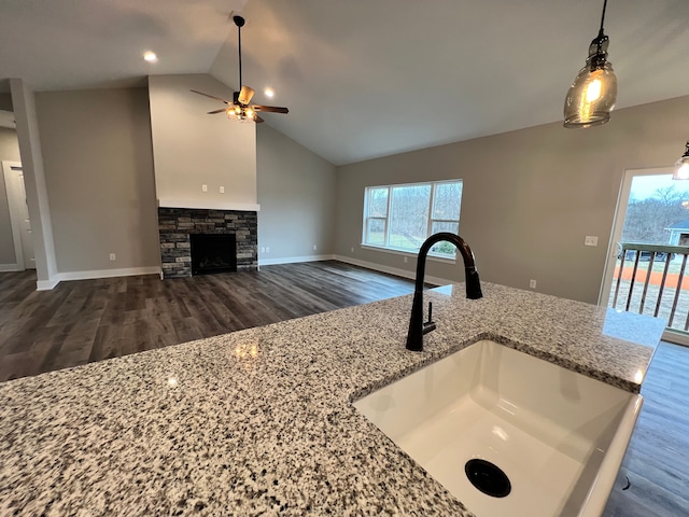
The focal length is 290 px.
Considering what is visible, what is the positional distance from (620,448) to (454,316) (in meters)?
0.63

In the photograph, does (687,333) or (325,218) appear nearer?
(687,333)

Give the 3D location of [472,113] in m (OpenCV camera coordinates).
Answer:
(1.75, -1.98, 3.93)

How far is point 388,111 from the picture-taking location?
4.40 m

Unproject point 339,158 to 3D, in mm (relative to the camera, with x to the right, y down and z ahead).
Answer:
(-117, -2398, 6906)

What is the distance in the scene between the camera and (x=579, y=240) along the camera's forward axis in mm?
3576

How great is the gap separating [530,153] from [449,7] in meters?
2.26

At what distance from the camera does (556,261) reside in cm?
379

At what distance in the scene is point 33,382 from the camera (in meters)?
0.70

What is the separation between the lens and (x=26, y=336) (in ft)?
9.23

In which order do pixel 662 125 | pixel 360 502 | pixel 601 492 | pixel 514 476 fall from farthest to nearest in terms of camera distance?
pixel 662 125
pixel 514 476
pixel 601 492
pixel 360 502

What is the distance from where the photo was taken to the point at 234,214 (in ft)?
18.4

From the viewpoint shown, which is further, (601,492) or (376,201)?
(376,201)

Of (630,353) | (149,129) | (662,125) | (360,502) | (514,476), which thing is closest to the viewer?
(360,502)

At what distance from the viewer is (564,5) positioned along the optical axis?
7.47 ft

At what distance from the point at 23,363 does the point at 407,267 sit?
209 inches

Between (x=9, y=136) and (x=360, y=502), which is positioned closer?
(x=360, y=502)

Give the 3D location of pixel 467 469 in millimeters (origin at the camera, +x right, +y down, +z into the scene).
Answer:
(348, 594, 810)

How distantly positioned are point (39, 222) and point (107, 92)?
2.35 metres

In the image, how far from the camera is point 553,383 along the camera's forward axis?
3.06ft

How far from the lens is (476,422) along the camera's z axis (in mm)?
975

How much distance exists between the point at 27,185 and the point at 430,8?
5496 millimetres

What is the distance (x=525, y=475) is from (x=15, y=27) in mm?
5281
